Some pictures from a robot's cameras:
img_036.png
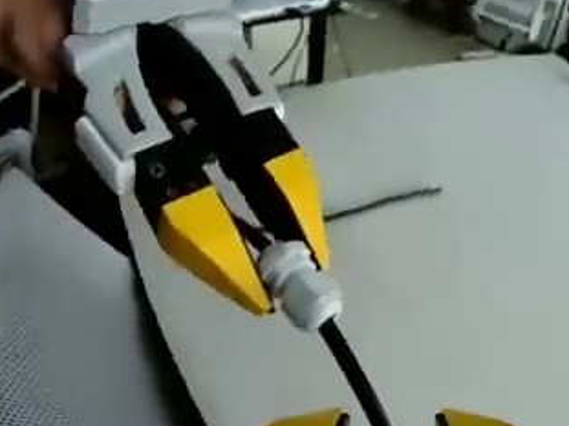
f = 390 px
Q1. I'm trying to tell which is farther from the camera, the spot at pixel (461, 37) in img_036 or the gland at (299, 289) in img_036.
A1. the spot at pixel (461, 37) in img_036

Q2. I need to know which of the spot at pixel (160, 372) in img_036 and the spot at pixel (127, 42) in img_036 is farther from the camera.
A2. the spot at pixel (160, 372) in img_036

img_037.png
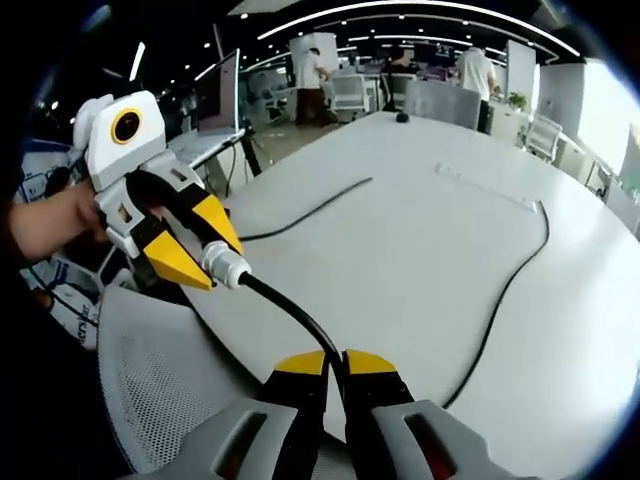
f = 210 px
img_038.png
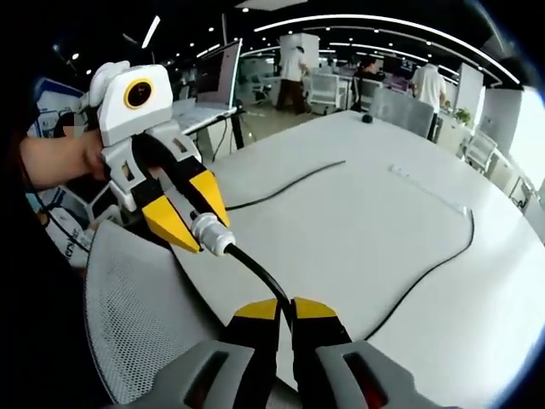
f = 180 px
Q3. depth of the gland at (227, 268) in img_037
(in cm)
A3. around 10.0 centimeters

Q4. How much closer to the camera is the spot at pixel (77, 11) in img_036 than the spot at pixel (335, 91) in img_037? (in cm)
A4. 201.3 centimeters

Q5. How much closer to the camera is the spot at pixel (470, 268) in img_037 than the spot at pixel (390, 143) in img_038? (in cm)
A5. 34.2 centimeters

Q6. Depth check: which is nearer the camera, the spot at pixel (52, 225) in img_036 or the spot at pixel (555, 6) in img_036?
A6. the spot at pixel (52, 225) in img_036

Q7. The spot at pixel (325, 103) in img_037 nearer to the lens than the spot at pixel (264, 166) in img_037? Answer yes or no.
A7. no

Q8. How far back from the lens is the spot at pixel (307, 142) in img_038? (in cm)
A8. around 60.3 centimeters

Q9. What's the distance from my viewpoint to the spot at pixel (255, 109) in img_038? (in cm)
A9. around 365.1 centimeters

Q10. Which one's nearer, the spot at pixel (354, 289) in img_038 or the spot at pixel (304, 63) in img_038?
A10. the spot at pixel (354, 289) in img_038

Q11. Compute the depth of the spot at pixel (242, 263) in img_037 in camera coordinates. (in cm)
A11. around 10.4 centimeters

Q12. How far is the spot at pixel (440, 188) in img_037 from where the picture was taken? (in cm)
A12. around 41.8 centimeters

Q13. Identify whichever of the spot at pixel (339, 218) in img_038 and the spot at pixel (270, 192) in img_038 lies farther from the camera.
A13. the spot at pixel (270, 192) in img_038

